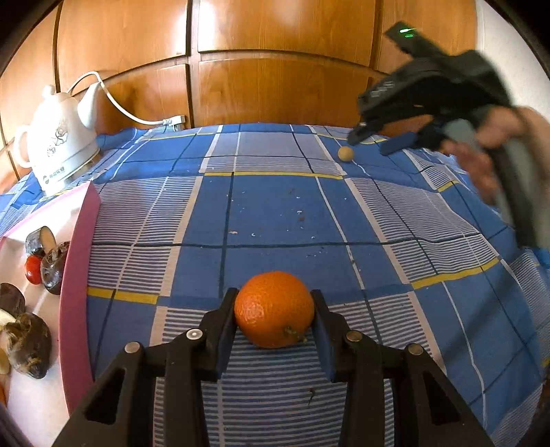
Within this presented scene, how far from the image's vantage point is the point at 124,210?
0.580 feet

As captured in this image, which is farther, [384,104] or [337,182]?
[337,182]

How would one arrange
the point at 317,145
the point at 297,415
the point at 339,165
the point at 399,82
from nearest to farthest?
the point at 297,415 → the point at 399,82 → the point at 339,165 → the point at 317,145

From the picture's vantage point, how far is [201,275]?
13.4 cm

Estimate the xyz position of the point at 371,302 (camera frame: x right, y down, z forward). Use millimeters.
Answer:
(66, 42, 127)

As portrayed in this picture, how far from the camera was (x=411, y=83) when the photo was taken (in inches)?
3.57

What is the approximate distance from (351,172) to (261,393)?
0.261 meters

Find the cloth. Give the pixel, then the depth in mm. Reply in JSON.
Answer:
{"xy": [275, 213], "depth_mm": 187}

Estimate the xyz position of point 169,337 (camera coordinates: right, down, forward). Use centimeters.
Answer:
(-5.9, 5.5, 10.0)

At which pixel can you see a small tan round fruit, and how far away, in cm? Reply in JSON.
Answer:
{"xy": [345, 153], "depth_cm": 27.3}

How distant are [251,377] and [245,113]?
0.454 m

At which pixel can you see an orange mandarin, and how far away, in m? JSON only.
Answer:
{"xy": [274, 309], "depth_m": 0.088}

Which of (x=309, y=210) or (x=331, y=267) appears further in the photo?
(x=309, y=210)

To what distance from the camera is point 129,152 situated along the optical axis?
0.914ft

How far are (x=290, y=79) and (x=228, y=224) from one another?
1.204 feet

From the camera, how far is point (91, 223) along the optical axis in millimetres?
144

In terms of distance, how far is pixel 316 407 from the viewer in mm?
80

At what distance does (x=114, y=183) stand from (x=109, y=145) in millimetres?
236

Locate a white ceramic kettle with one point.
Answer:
[58,148]

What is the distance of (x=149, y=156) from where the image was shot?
0.846ft

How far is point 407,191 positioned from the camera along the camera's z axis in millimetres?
241
